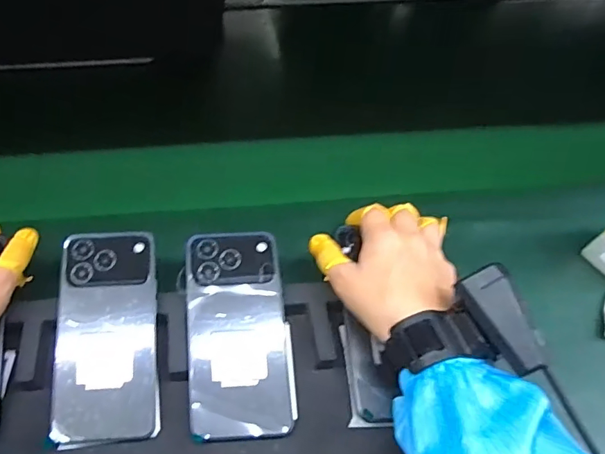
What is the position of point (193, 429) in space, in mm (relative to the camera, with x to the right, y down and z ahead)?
(-81, 149, 329)

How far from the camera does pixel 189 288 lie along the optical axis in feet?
1.215

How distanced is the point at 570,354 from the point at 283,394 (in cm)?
25.7

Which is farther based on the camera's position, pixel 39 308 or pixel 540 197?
pixel 540 197

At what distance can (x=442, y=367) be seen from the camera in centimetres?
31.5

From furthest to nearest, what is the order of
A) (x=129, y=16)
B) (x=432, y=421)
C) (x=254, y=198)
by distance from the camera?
1. (x=129, y=16)
2. (x=254, y=198)
3. (x=432, y=421)

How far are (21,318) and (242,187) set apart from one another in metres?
0.273

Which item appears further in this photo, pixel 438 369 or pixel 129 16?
pixel 129 16

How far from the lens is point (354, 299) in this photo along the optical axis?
14.18 inches

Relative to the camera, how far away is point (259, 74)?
779 mm

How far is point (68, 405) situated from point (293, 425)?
0.166 metres

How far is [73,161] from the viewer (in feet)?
1.631

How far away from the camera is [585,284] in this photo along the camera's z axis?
478 mm

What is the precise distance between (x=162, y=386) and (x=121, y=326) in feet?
0.184

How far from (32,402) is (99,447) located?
0.063 m

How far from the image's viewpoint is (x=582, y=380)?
0.431 meters

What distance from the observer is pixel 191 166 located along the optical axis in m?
0.511

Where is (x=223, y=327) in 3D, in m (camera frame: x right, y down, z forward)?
(-0.064, 0.080, 0.362)

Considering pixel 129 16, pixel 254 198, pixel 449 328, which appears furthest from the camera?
pixel 129 16

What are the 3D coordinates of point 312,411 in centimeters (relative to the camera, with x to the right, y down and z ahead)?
(0.6, 14.2, 35.9)

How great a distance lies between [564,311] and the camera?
45.6cm

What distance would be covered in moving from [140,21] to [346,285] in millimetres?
517
